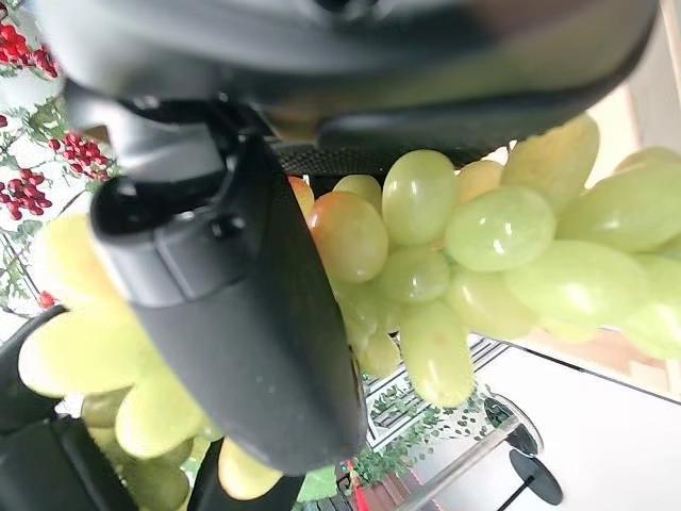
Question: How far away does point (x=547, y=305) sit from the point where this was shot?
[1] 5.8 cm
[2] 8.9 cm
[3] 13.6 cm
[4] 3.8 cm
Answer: 2

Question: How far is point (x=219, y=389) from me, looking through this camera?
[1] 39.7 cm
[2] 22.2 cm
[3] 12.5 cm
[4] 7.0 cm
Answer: 4

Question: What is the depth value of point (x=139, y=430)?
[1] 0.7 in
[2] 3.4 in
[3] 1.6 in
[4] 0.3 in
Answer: 2

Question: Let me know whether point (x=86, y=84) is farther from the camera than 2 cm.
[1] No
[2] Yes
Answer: 2

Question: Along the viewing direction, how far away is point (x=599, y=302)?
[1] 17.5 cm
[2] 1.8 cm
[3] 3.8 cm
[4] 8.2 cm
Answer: 4

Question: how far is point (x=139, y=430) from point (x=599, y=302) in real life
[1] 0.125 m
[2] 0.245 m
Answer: 1

